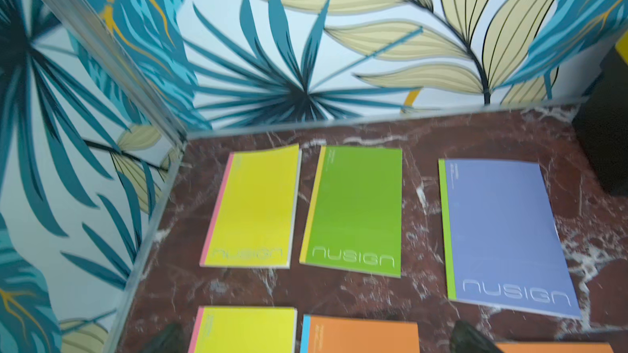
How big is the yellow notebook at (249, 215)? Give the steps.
Actual span: about 21.0 cm
Edges: (244, 266), (256, 151)
Apparent span = sqrt((256 - 244)^2 + (266 - 151)^2) = 116 px
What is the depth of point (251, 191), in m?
0.489
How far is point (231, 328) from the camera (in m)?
0.375
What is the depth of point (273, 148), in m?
0.535
